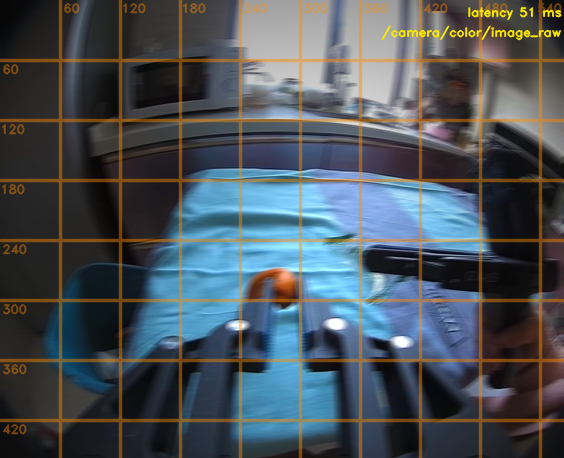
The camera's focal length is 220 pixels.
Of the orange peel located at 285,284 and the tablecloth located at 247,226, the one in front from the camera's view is the orange peel.
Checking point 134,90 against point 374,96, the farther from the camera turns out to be point 374,96.
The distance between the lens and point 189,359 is 6.3 cm.
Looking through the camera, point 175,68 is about 50.7 cm away.
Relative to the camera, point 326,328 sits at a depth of 7.6 cm.
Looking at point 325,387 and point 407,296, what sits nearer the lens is point 325,387.
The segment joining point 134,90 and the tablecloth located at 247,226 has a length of 68.7 cm.
